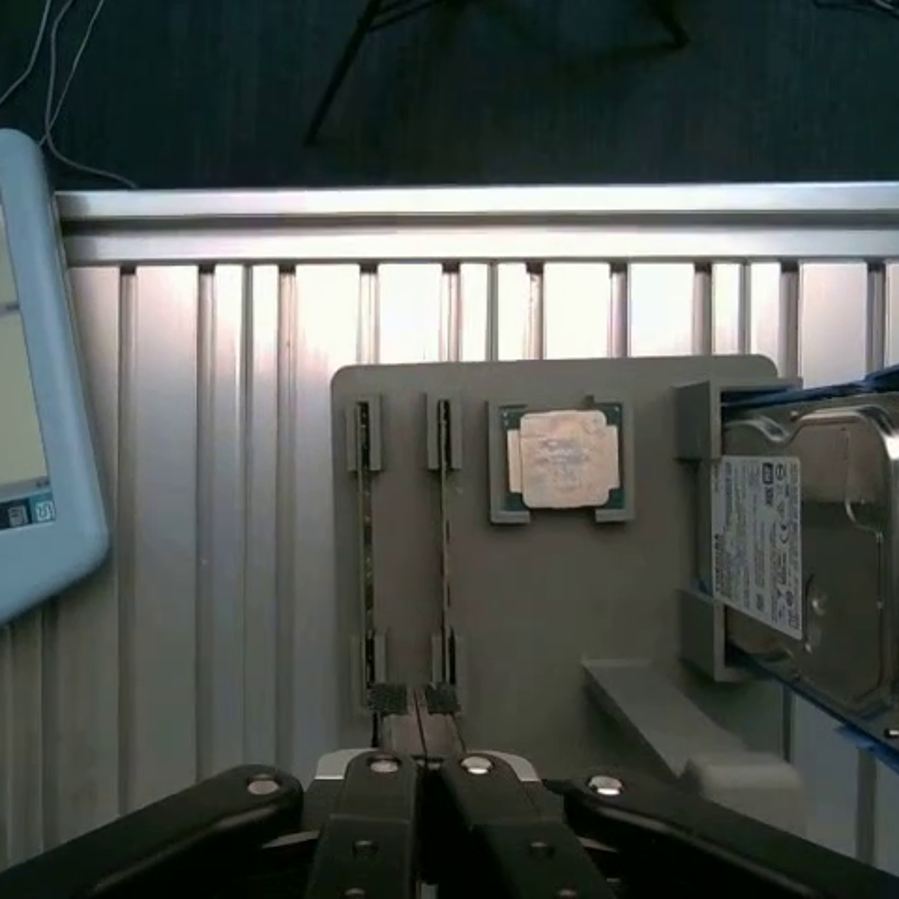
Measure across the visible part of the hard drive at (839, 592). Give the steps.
Real span ≈ 10.2 cm
Opposite edges: (839, 388), (839, 716)
Span in pixels = 716 - 388 = 328 px
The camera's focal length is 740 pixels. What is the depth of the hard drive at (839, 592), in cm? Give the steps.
Distance from the camera = focal length × real span / span in pixels = 740 × 10.2 / 328 = 23.0 cm
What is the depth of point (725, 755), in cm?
22.1
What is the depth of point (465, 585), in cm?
34.8
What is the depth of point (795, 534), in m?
0.25
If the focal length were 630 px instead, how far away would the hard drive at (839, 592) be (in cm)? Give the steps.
Distance from the camera = focal length × real span / span in pixels = 630 × 10.2 / 328 = 19.6 cm
